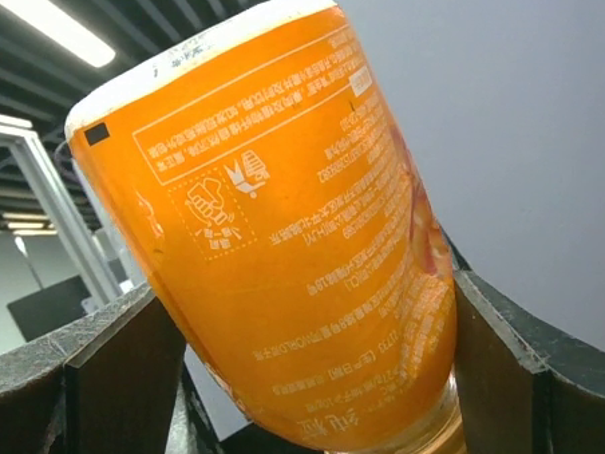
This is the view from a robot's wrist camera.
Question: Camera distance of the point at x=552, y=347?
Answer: The point at x=552, y=347 sits about 90 mm away.

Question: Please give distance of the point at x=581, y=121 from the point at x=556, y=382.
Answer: About 796 mm apart.

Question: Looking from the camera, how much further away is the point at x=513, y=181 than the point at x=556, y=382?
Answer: 713 mm behind.

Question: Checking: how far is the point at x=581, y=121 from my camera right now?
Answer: The camera is 768 mm from the point at x=581, y=121.

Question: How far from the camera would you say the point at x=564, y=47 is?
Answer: 769 mm.

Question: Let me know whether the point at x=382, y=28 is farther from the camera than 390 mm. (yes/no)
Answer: Yes

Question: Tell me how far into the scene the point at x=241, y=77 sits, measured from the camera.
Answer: The camera is 100 mm from the point at x=241, y=77.

